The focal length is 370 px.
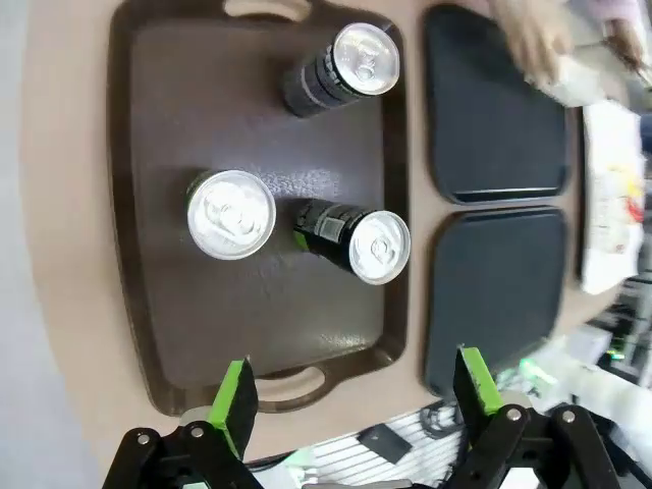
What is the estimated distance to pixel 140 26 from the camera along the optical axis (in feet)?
0.824

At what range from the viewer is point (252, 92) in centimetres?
31.1

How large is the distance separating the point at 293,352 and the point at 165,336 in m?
0.136

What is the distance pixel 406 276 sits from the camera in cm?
40.4

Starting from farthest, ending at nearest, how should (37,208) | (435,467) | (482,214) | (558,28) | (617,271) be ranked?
1. (435,467)
2. (617,271)
3. (482,214)
4. (558,28)
5. (37,208)

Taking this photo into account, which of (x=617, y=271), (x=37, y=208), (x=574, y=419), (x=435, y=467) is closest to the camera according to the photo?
(x=574, y=419)

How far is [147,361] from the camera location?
304 millimetres

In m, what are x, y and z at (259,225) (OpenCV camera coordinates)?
(-0.040, -0.015, 0.220)

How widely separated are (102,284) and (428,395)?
445mm

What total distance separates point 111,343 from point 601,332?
307.4cm

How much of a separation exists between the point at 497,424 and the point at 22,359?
1.302 feet

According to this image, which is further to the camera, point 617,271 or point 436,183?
point 617,271

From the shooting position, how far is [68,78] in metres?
0.239

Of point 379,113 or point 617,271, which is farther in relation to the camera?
point 617,271

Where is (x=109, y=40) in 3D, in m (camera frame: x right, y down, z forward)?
(-0.174, -0.168, 0.226)

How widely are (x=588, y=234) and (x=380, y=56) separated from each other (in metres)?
0.578

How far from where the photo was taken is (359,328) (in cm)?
41.3

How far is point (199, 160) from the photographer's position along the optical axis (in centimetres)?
30.4

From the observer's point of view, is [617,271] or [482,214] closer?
[482,214]

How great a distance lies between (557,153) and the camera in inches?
21.01

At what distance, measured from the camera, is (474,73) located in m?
0.426

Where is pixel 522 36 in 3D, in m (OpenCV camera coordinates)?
(0.229, -0.249, 0.337)

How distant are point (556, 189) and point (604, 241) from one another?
0.170 metres
